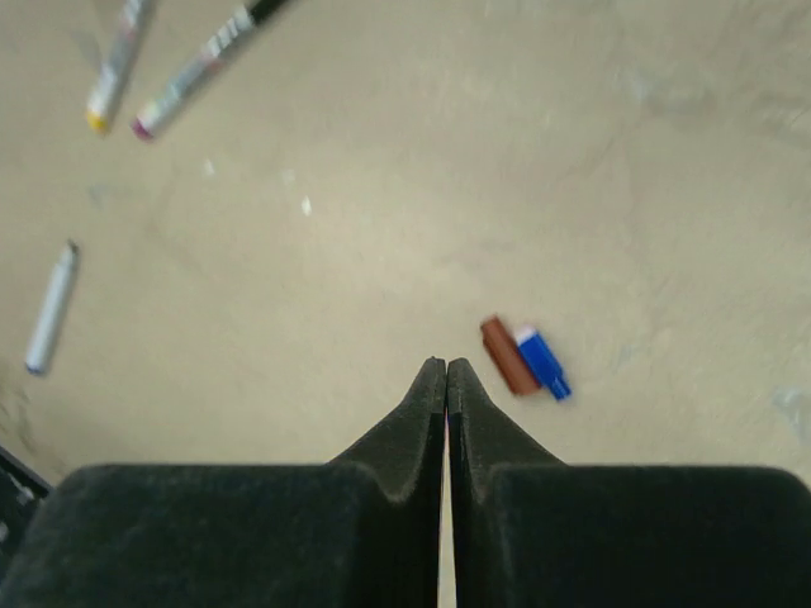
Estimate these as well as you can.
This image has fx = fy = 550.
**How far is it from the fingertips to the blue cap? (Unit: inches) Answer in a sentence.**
The separation between the fingertips and the blue cap measures 4.7 in.

